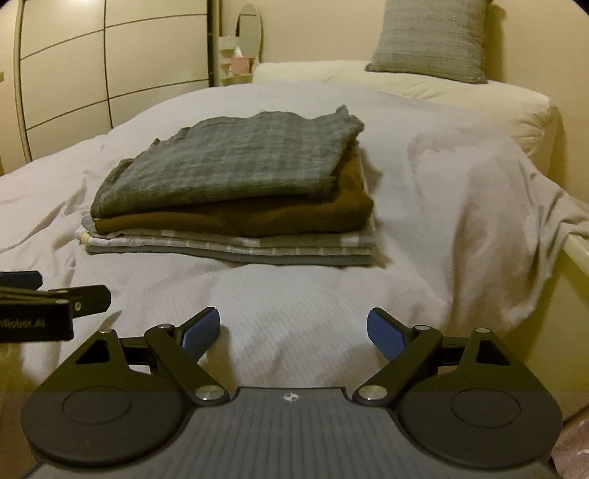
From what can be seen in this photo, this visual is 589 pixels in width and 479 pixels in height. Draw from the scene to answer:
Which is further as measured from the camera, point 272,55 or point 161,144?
point 272,55

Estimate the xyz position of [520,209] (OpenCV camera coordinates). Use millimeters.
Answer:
(315, -56, 272)

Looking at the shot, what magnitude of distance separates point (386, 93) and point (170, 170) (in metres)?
0.604

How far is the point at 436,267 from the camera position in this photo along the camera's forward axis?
0.706ft

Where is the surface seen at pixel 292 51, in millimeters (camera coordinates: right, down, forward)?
(-3, -992, 1080)

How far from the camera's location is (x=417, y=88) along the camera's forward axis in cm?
57.6

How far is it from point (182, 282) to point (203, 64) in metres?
2.045

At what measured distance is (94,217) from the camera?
228 millimetres

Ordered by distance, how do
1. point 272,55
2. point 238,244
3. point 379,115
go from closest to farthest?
point 238,244 < point 379,115 < point 272,55

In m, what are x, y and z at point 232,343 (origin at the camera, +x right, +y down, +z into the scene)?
(-0.037, 0.057, 0.154)

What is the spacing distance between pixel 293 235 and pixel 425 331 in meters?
0.131

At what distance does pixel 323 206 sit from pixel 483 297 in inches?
8.75

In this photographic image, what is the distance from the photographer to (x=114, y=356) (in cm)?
6.1

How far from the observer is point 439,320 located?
0.635ft

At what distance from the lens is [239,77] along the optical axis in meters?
1.436

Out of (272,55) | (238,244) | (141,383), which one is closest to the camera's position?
(141,383)

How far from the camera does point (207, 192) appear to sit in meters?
0.196

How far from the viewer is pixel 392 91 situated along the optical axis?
0.623m

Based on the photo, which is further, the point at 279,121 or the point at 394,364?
the point at 279,121

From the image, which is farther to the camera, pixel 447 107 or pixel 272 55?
pixel 272 55

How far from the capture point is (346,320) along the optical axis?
0.166 metres

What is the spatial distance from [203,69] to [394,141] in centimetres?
191.9

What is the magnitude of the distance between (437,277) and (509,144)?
1.086 feet
